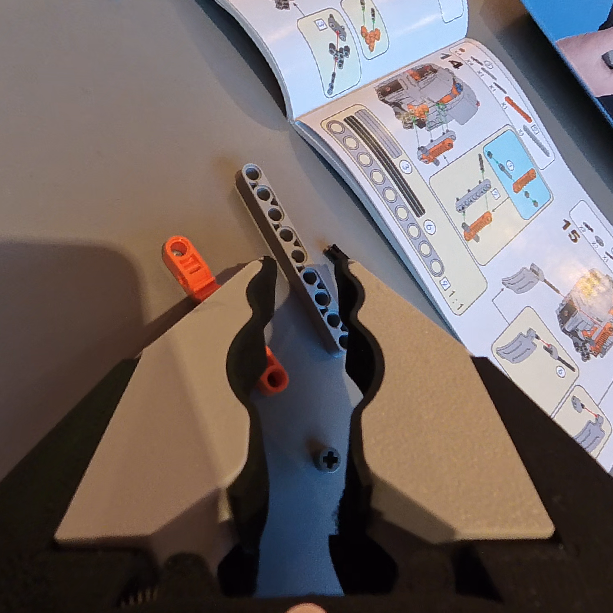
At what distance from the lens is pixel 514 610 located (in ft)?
0.170

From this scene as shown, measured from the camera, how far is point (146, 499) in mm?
69

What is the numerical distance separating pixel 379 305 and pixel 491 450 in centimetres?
4.4

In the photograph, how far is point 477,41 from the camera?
0.236m

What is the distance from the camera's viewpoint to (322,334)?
0.156m

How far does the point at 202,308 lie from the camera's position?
0.110 meters

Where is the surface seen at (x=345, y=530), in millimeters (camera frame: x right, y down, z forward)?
(12, 67, 142)

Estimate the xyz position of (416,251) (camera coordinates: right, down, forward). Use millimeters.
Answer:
(41, -20, 177)

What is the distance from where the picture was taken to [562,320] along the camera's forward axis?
0.665 ft

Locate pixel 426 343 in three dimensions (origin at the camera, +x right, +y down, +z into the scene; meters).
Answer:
(0.025, 0.008, 0.098)

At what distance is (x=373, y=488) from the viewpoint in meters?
0.070

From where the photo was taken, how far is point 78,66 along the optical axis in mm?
155

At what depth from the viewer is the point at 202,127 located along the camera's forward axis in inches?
6.55
